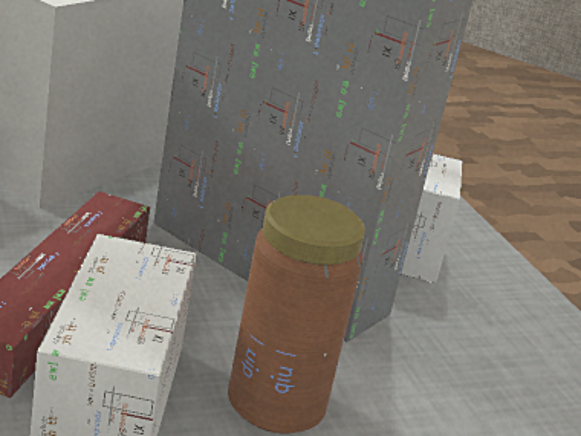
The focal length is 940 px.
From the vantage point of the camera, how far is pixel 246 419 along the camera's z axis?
57.3 cm

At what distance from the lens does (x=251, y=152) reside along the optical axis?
677 mm

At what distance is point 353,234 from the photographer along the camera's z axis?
1.727 feet

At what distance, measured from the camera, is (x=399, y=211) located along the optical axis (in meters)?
0.648

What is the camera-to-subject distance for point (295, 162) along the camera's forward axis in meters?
0.655

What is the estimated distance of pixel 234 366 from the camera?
57.6 cm

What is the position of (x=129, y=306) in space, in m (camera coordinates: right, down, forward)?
(-0.090, 0.050, 0.530)

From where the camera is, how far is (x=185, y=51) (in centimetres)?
69.0

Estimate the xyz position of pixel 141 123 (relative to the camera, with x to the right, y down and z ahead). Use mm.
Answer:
(-131, -83, 817)

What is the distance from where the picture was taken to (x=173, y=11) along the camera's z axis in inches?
31.06

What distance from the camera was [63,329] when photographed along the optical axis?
500 millimetres
